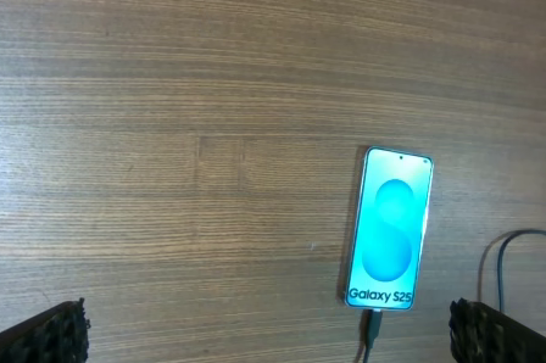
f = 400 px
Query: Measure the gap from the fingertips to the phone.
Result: 289 millimetres
